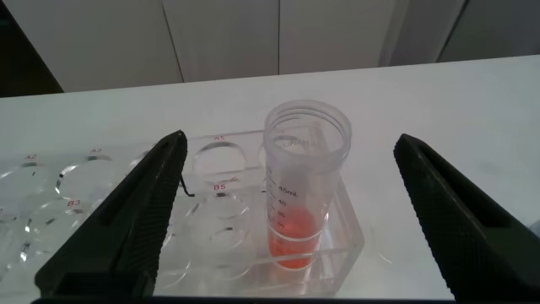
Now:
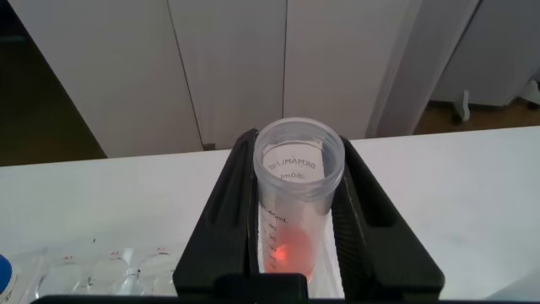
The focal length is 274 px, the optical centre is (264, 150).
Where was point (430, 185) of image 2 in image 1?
[451, 108]
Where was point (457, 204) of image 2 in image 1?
[487, 126]
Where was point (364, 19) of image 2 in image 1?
out of view
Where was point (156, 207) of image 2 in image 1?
[114, 136]
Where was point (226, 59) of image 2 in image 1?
[215, 24]
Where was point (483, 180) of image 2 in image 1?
[515, 102]
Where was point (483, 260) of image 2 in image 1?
[526, 183]
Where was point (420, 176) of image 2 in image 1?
[438, 99]
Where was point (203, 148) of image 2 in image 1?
hidden
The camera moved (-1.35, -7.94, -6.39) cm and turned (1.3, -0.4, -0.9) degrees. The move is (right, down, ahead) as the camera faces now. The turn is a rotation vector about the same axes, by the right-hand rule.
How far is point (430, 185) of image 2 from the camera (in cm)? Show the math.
Match in image 1: (451, 108)
Lens distortion: small
Without the rotation = (451, 108) rotated by (-1.3, 0.4, 0.9) degrees = (454, 117)
Shift in y = 117 - 185 = -68 px
Pixels from centre = 117 - 150 = -33 px
Depth = (focal length · move down - pixels from centre · move ahead) / shift = (274 · (-7.94) - (-33) · (-6.39)) / (-68) = (-2175.56 - 210.87) / (-68) = -2386.43 / (-68) = 35.1 cm
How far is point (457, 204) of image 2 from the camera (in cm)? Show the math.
Match in image 1: (487, 126)
Lens distortion: small
Without the rotation = (487, 126) rotated by (-1.3, 0.4, 0.9) degrees = (490, 136)
Shift in y = 136 - 204 = -68 px
Pixels from centre = 136 - 150 = -14 px
Depth = (focal length · move down - pixels from centre · move ahead) / shift = (274 · (-7.94) - (-14) · (-6.39)) / (-68) = (-2175.56 - 89.46) / (-68) = -2265.02 / (-68) = 33.3 cm
